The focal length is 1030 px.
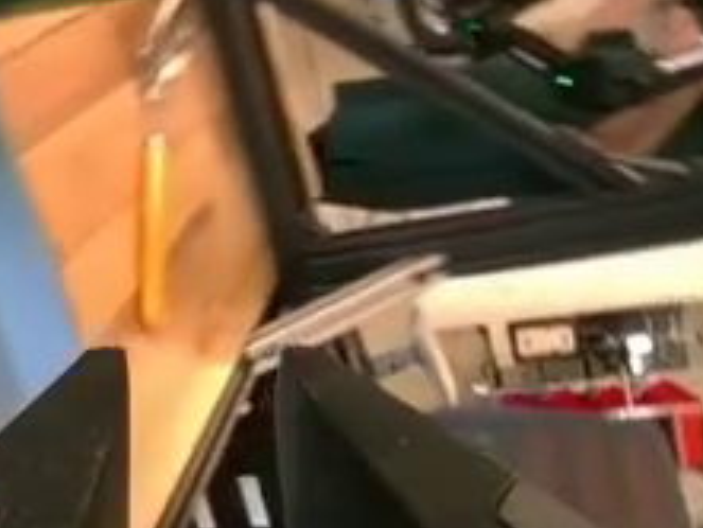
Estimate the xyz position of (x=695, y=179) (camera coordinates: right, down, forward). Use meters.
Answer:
(0.205, -0.053, 0.694)

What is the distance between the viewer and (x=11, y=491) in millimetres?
70

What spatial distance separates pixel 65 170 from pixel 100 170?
0.039 meters

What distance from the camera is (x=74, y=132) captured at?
45.6 centimetres

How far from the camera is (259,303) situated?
69.9 cm

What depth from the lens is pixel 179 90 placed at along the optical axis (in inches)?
23.72

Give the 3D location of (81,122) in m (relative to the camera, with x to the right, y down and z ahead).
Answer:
(-0.125, -0.065, 0.461)

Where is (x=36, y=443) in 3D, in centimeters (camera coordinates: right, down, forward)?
(-2.5, 1.4, 7.8)

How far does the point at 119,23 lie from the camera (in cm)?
52.9

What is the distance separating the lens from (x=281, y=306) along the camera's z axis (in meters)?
0.743

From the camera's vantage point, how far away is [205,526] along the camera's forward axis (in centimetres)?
83.3

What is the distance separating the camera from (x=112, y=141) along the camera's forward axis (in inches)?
19.51

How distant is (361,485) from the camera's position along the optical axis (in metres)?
0.081
